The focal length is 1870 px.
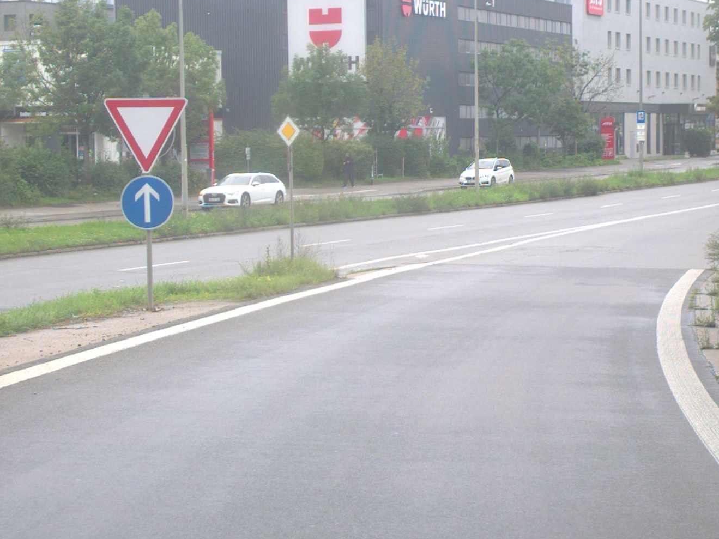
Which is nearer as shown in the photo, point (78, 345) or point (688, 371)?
point (688, 371)

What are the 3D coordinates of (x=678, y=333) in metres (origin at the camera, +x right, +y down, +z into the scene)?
(3.87, 0.78, 22.63)

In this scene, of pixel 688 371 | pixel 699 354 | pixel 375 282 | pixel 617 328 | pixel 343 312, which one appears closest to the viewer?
pixel 688 371

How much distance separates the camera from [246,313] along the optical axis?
2485cm

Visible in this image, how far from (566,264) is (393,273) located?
4.91m

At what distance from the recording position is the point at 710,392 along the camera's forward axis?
53.1 ft

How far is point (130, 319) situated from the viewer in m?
24.2

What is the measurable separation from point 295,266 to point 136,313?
795 centimetres

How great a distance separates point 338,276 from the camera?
3314 cm

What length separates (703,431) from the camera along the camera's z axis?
13.3 meters

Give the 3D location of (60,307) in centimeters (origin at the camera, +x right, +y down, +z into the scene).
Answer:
(-411, 52, 2573)

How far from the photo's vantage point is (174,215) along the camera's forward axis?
26271 millimetres

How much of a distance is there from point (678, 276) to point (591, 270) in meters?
2.14

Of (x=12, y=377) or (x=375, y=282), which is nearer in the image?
(x=12, y=377)

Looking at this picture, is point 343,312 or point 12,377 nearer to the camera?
point 12,377

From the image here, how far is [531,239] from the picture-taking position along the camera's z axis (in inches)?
1891

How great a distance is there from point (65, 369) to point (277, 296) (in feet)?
37.8

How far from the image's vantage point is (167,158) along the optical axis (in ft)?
85.9

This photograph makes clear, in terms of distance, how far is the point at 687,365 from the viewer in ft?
61.2

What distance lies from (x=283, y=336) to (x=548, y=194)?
53.8m

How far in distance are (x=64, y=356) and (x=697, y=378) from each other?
6.29 metres

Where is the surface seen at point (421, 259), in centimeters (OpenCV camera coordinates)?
(134, -22, 4068)

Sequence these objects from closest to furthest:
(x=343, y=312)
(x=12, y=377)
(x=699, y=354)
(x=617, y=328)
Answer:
1. (x=12, y=377)
2. (x=699, y=354)
3. (x=617, y=328)
4. (x=343, y=312)
